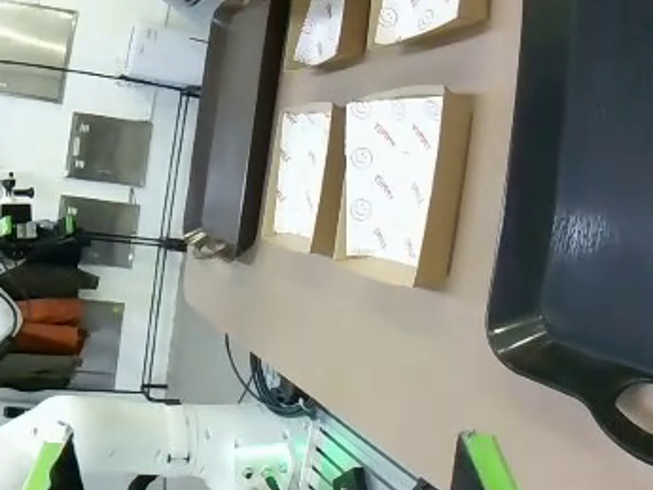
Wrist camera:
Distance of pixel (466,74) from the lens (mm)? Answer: Approximately 494 mm
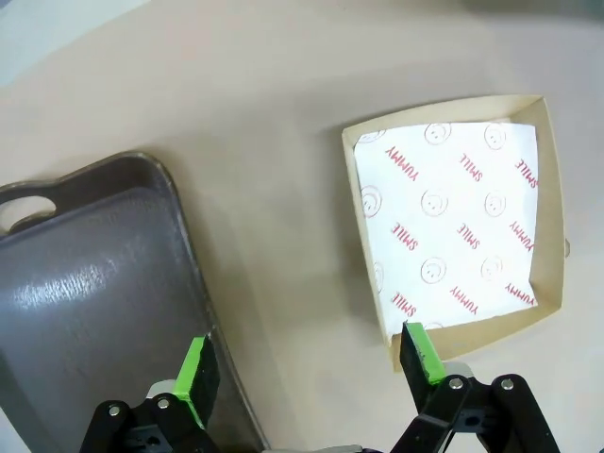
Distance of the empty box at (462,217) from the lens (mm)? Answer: Approximately 200 mm
